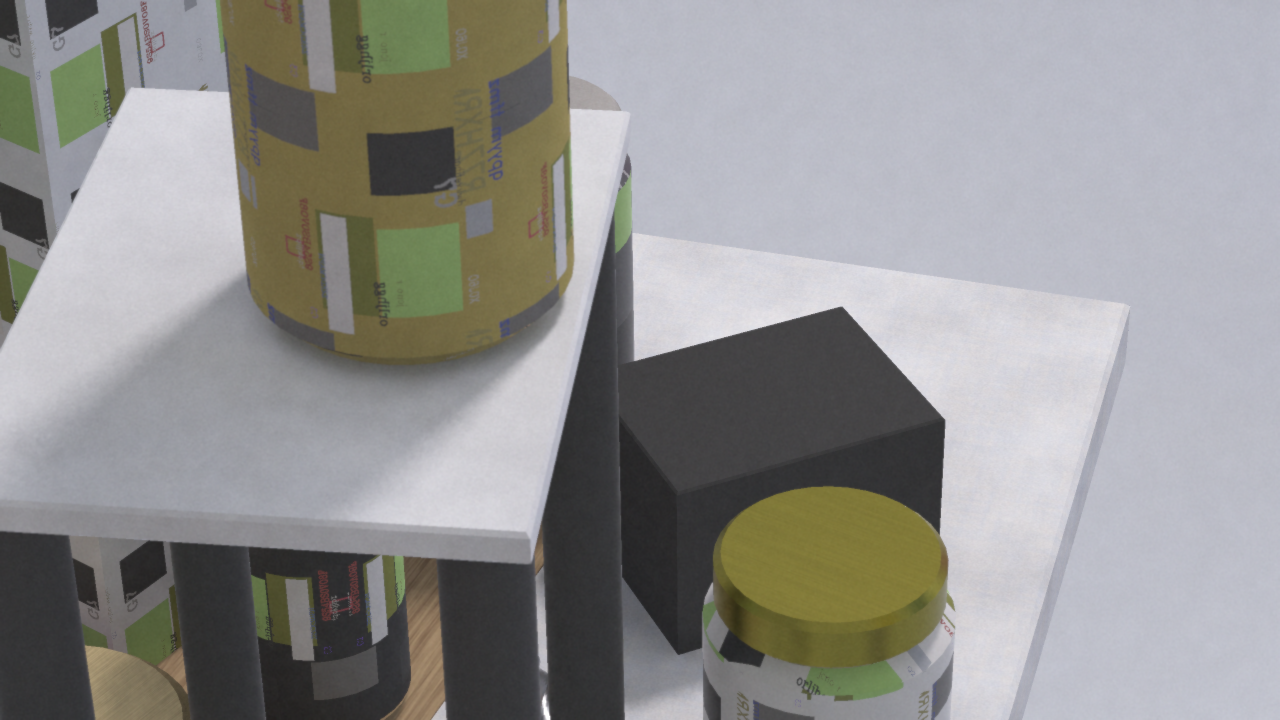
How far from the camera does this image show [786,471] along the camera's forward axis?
0.99 m

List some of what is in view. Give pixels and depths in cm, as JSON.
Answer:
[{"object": "box", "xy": [758, 446], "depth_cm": 99.4}]

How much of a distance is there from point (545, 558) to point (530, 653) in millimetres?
155

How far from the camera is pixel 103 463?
65.2 centimetres

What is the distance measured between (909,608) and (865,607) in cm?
1.1

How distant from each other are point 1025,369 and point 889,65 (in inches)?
79.35

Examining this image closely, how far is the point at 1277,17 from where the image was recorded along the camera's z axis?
319.9cm

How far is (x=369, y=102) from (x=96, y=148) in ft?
0.94

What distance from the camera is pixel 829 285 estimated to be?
3.884 ft

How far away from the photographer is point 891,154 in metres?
2.99

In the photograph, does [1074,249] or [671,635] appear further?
[1074,249]

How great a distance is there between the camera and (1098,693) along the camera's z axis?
2361 mm

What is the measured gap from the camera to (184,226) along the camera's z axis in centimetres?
72.5

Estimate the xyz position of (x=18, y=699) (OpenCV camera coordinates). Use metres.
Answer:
(-0.131, 0.072, 0.680)

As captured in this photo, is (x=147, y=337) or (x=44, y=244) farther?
(x=44, y=244)

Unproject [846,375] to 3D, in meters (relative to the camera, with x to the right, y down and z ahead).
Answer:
(0.065, 0.005, 1.024)

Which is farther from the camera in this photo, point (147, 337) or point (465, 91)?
point (147, 337)

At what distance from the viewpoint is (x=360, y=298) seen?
0.66 m
